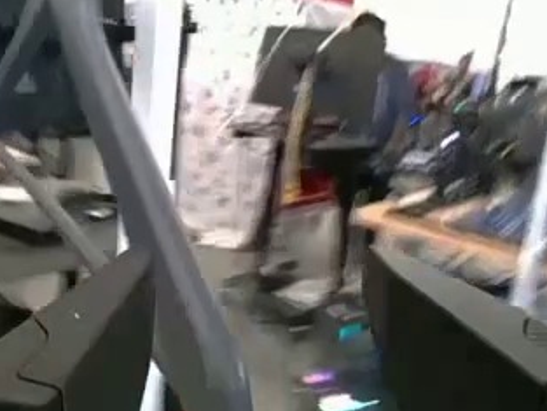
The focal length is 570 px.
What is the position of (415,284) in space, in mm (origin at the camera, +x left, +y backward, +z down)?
(-21, -90, 12)

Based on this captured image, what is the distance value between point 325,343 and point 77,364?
2097 millimetres

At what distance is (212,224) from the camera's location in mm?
3839

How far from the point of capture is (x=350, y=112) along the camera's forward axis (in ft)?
8.592

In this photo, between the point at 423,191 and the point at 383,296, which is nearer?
the point at 383,296

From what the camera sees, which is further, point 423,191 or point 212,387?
point 423,191

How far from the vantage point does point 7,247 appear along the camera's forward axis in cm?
86.3

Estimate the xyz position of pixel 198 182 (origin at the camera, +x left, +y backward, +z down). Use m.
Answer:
(0.517, -3.808, -0.156)

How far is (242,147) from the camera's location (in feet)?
12.232

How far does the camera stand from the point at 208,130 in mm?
3739

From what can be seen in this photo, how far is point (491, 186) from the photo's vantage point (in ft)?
8.126

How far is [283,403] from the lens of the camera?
229.2cm

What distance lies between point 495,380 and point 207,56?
3.768m

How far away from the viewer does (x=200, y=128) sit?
12.295 feet

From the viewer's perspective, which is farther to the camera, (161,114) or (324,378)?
(324,378)

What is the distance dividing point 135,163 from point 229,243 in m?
3.639

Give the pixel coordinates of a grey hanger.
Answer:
(114, 158)

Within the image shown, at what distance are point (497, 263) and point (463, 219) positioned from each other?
0.749 feet
